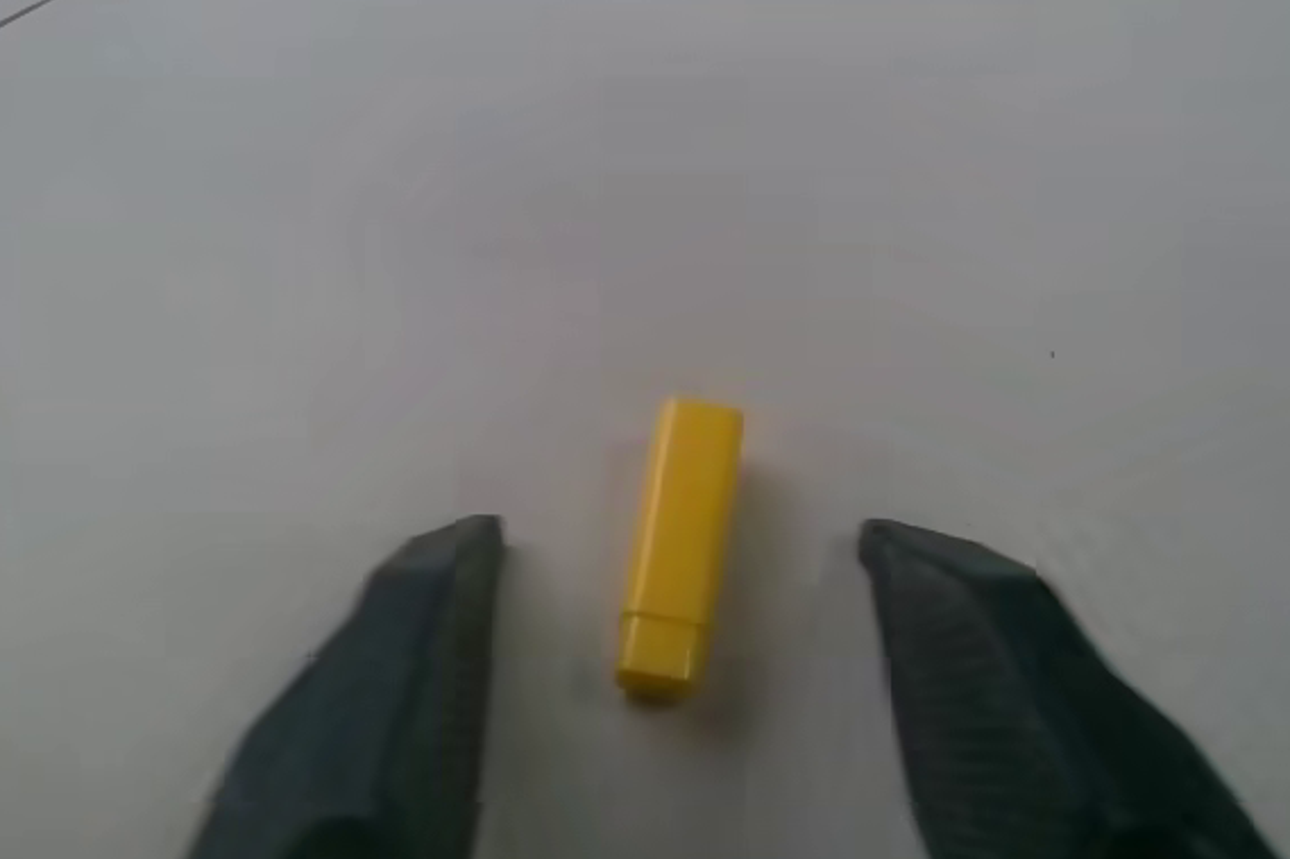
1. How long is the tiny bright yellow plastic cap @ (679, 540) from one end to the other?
3.4 centimetres
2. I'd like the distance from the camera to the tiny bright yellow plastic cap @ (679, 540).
9.6 centimetres
